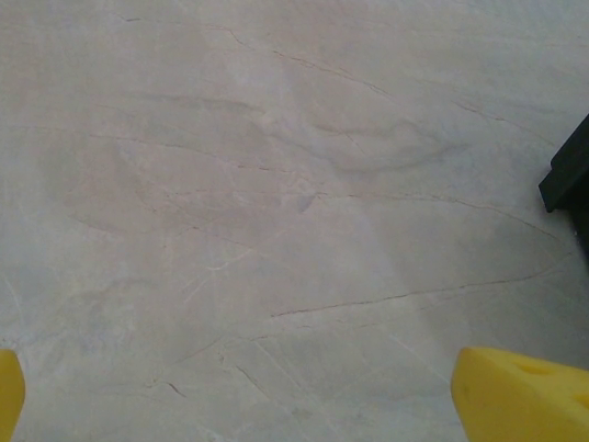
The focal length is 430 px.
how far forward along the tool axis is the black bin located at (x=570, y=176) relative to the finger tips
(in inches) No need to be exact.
The forward offset of the black bin located at (x=570, y=176) from the gripper's fingertips along the gripper's axis is 3 inches.

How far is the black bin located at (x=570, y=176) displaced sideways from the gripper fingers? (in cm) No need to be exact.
The side offset from the fingertips to the black bin located at (x=570, y=176) works out to 13 centimeters right.

